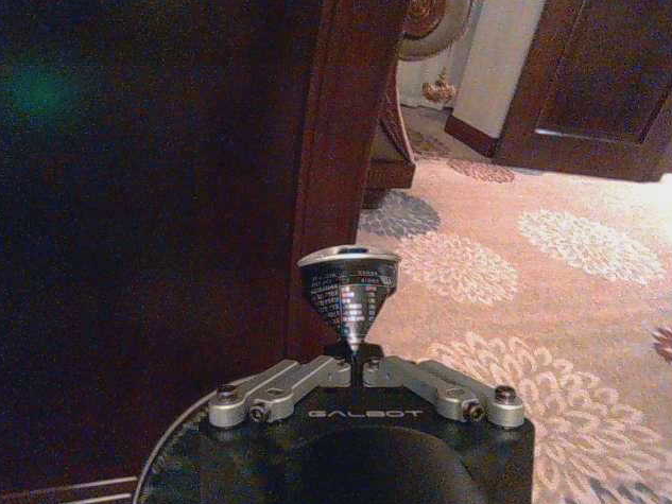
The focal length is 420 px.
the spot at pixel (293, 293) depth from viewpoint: 0.45 meters
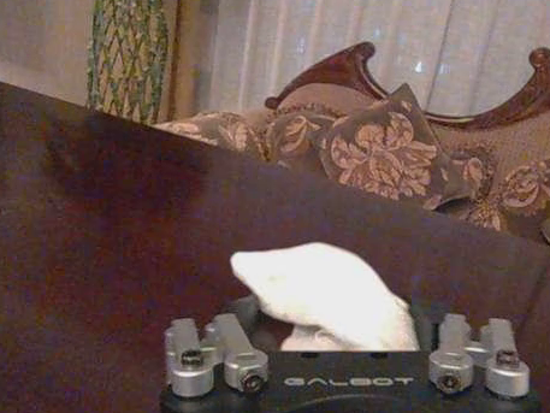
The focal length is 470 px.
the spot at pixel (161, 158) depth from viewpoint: 0.42 meters
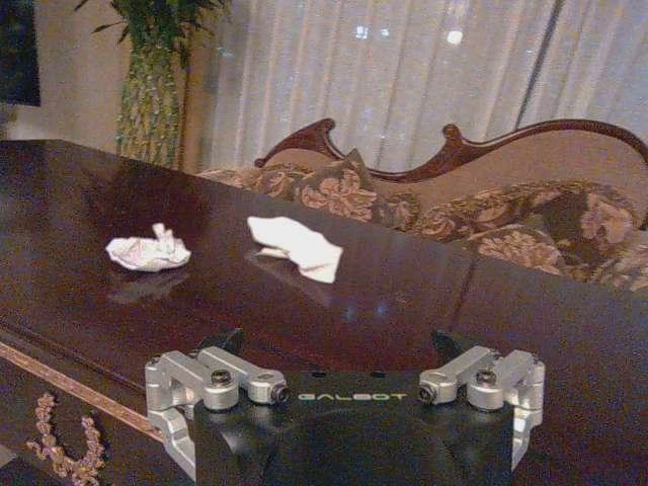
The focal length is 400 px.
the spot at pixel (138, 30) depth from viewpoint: 1.92 meters
